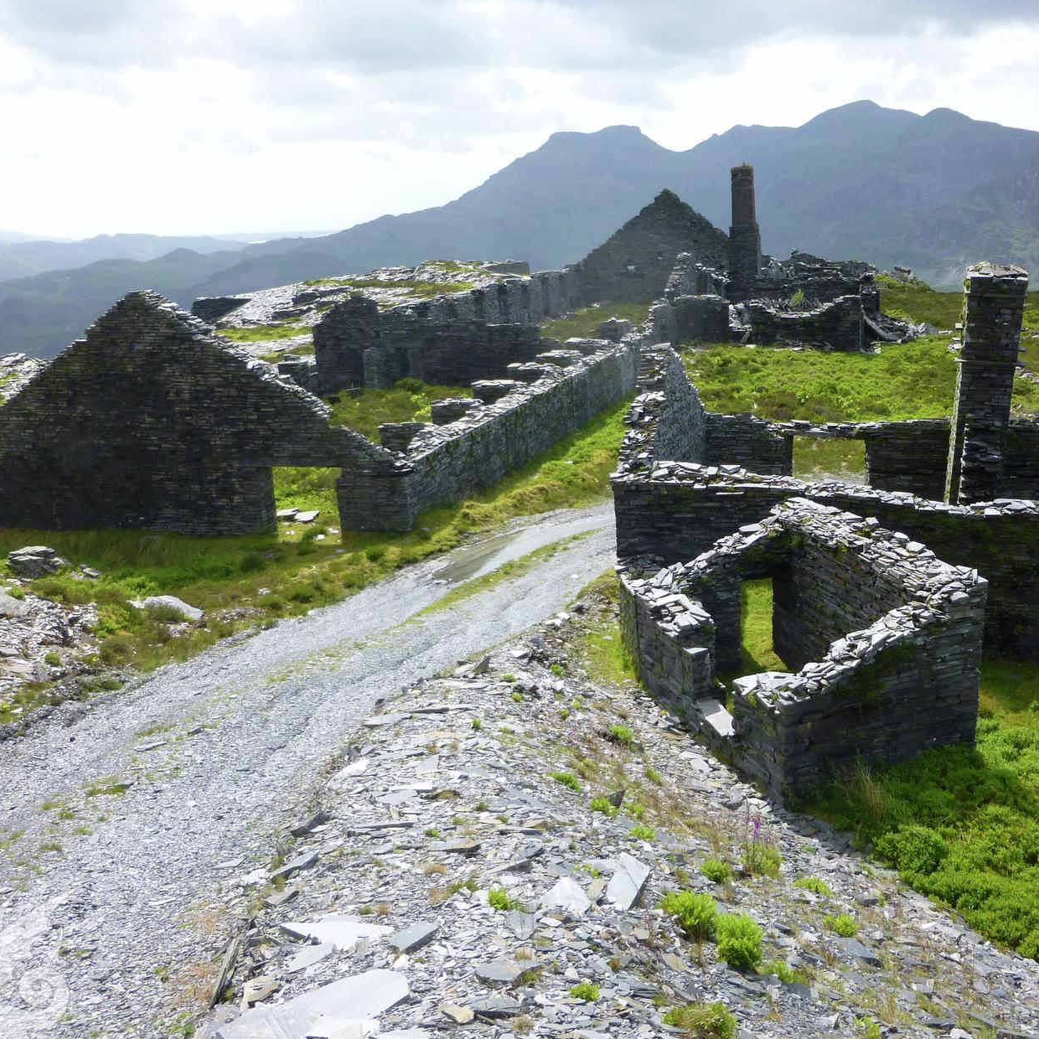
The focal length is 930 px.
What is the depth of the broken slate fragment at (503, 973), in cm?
747.3
